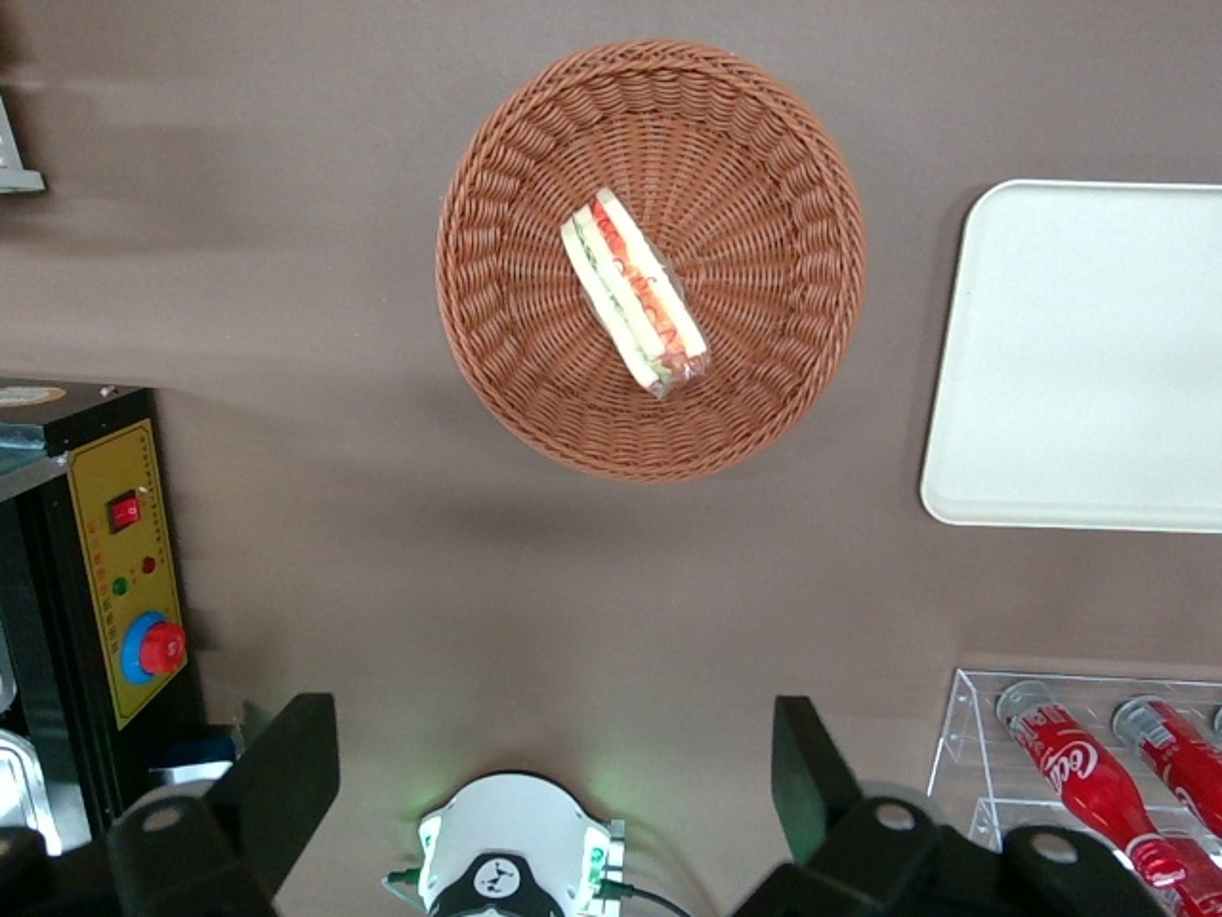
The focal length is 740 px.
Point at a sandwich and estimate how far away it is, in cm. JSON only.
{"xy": [634, 293], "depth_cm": 46.8}
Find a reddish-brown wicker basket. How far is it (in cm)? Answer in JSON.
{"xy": [516, 363], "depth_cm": 55.8}
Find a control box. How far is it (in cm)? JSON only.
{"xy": [123, 572], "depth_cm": 56.3}
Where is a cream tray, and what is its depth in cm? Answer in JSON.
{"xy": [1091, 363], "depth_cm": 56.8}
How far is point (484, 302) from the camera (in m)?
0.538
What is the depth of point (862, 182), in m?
0.531
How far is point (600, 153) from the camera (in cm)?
51.7
